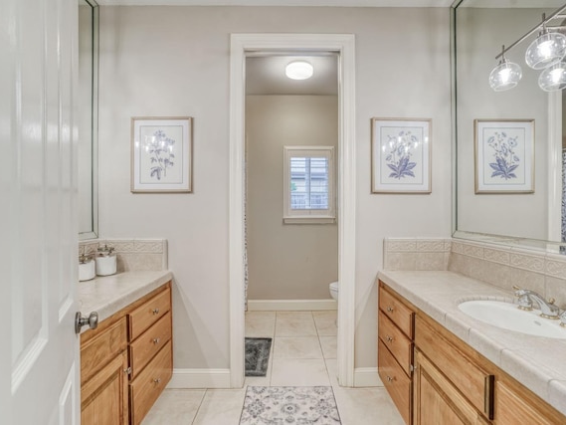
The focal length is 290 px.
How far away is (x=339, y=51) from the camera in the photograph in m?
2.10

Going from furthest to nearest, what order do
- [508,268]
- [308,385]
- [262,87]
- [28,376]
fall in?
[262,87]
[308,385]
[508,268]
[28,376]

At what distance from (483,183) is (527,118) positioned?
0.46 m

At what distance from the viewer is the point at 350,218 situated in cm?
208

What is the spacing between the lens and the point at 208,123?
212 cm

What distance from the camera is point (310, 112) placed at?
3562mm

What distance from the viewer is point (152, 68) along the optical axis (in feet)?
6.94

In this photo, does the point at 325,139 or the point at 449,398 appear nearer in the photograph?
the point at 449,398

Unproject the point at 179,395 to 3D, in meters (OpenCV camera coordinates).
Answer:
(-0.72, 1.27, 2.03)

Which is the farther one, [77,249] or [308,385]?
[308,385]

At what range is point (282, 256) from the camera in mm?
3618

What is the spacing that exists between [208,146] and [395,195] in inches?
55.4

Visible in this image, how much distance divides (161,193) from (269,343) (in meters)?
1.68

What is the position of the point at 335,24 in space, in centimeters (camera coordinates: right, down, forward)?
(38, -136, 210)

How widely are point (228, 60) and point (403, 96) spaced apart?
1.30m

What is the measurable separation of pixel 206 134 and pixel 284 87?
5.35 feet

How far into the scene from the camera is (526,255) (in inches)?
56.1

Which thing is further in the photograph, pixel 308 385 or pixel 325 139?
pixel 325 139

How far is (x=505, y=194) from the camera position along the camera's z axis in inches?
65.8

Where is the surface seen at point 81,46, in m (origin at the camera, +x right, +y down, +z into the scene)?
(-1.35, -1.11, 1.96)

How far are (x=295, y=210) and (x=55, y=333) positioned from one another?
3020mm

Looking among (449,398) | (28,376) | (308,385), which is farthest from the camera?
(308,385)

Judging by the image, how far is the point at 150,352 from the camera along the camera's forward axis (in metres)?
1.76
